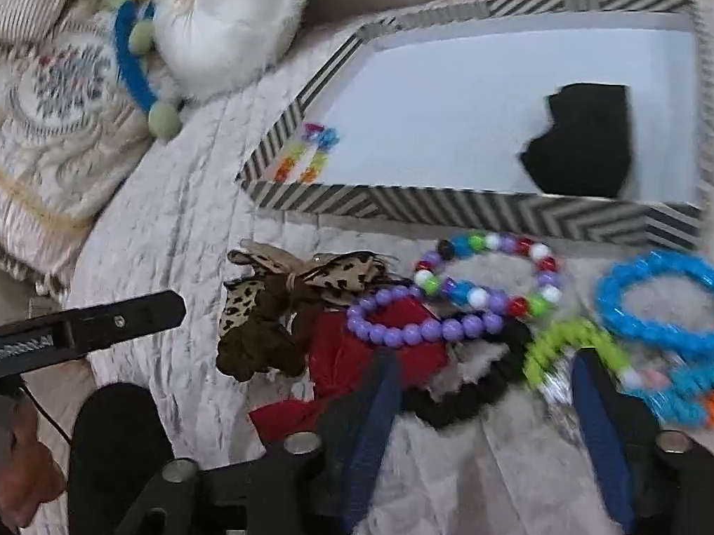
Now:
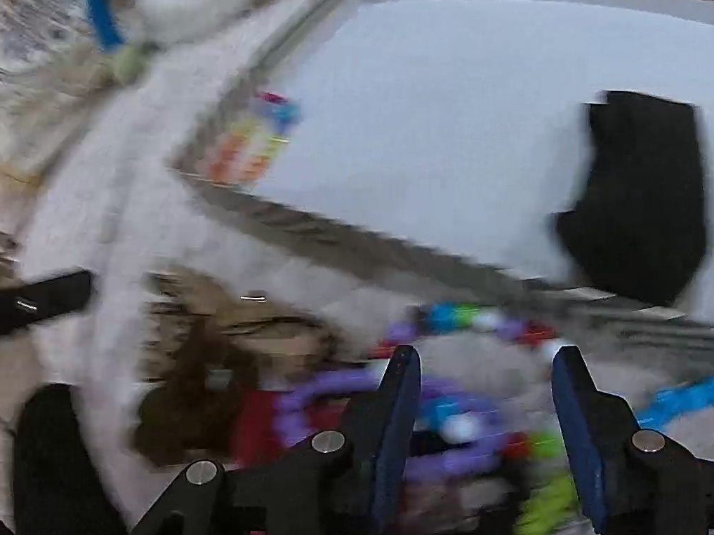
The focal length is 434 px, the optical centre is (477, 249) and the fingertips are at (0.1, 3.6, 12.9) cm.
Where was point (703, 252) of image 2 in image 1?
[632, 168]
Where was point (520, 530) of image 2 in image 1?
[522, 367]
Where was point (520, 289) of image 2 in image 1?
[508, 207]
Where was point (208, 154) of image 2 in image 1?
[267, 172]
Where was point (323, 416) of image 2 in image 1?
[381, 318]
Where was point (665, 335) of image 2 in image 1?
[609, 221]
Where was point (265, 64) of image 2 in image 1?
[301, 102]
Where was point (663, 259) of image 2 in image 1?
[603, 174]
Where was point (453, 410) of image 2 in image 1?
[470, 289]
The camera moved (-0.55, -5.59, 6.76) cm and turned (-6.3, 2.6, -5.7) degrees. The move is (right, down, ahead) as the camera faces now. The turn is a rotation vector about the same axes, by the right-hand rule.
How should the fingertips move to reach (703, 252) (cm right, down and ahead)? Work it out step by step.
Match in image 1: (632, 168)
Lens distortion: large, but it has little effect on this depth
With the camera's turn undone = (632, 168) rotated by (6.3, -2.6, 5.7) degrees = (623, 134)
Shift in y = 134 - 252 = -118 px
Pixels from centre = 134 - 249 = -115 px
Depth = (focal length · move down - pixels from centre · move ahead) / shift = (434 · (-5.59) - (-115) · 6.76) / (-118) = (-2426.06 - (-777.4)) / (-118) = -1648.66 / (-118) = 14.0 cm
Right of the camera ≈ 8.0 cm
Down from the camera ≈ 0.1 cm
From the fingertips = (right, down, depth) - fingertips = (8.0, 0.1, 14.0) - (0.1, 3.6, 12.9) = (7.9, -3.5, 1.1) cm
If I closed now, would that point be between the fingertips? no
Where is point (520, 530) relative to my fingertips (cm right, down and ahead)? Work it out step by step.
Match in image 1: (522, 367)
Lens distortion: too large to triangulate
Depth by eye ≈ 11.4 cm
Right of the camera ≈ 1.3 cm
Down from the camera ≈ 8.7 cm
From the fingertips = (right, down, depth) - fingertips = (1.3, 8.7, 11.4) - (0.1, 3.6, 12.9) = (1.2, 5.1, -1.5) cm
If I closed now, would that point be between the fingertips? no
